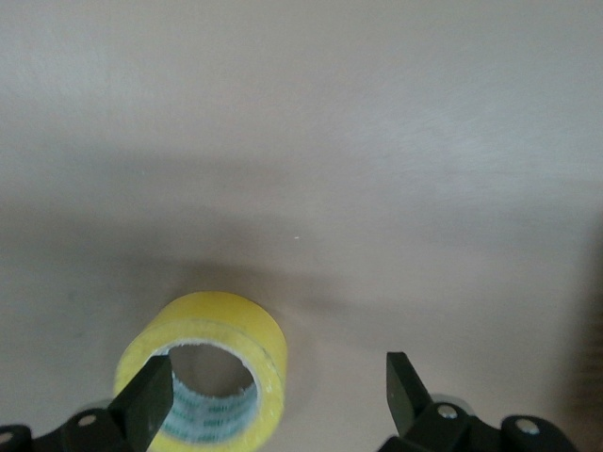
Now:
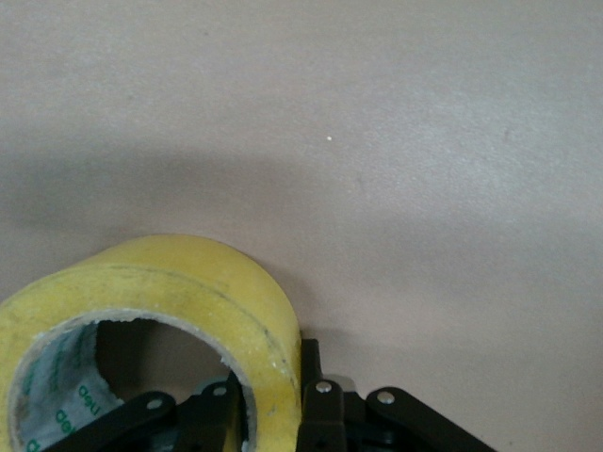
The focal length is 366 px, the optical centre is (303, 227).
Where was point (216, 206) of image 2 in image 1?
[235, 277]
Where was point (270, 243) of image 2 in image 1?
[267, 296]
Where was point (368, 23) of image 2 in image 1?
[313, 174]
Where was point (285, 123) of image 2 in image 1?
[271, 230]
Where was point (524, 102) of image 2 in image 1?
[407, 210]
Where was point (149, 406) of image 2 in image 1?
on the gripper
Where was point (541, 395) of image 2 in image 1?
[434, 376]
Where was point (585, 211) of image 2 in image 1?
[450, 269]
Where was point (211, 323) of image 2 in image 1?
[236, 347]
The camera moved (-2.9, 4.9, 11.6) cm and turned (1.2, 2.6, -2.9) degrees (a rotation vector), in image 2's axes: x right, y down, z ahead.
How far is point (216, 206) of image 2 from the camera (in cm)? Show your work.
Match in image 1: (235, 277)
Lens distortion: small
With the camera's turn undone = (235, 277) rotated by (-1.2, -2.6, 2.9) degrees = (215, 281)
Disparity in y = 281 − 206 = 75 px
Pixels from centre = 281 − 227 = 54 px
Depth = (focal length × move down − pixels from centre × move ahead) / disparity = (366 × 4.9 − 54 × 11.6) / 75 = (1793.4 − 626.4) / 75 = 1167 / 75 = 15.6 cm
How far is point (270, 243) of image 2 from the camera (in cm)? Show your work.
Match in image 1: (267, 296)
Lens distortion: small
With the camera's turn undone = (267, 296) rotated by (-1.2, -2.6, 2.9) degrees = (246, 302)
Disparity in y = 302 − 243 = 59 px
Pixels from centre = 302 − 227 = 75 px
Depth = (focal length × move down − pixels from centre × move ahead) / disparity = (366 × 4.9 − 75 × 11.6) / 59 = (1793.4 − 870) / 59 = 923.4 / 59 = 15.7 cm
